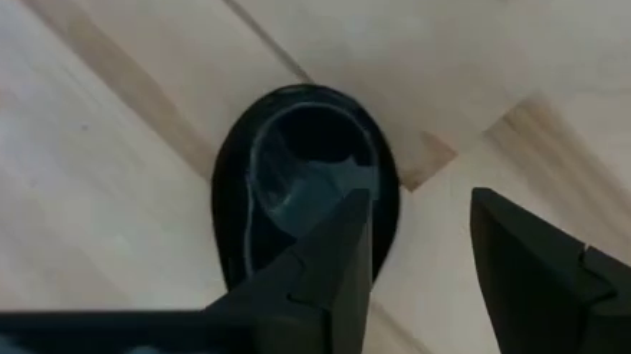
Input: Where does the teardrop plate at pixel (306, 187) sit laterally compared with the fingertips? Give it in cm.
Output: left by 3.2
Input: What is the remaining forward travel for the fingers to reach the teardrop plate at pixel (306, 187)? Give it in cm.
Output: 1.9
